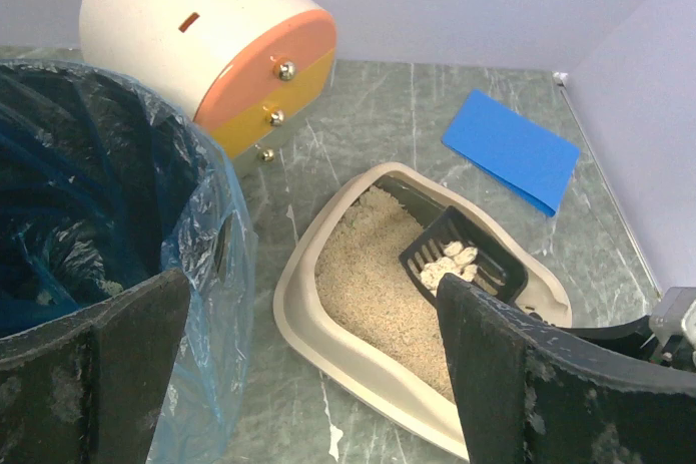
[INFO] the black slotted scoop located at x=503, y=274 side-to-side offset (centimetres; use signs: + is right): 19.5
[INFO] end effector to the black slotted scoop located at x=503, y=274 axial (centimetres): 17.9
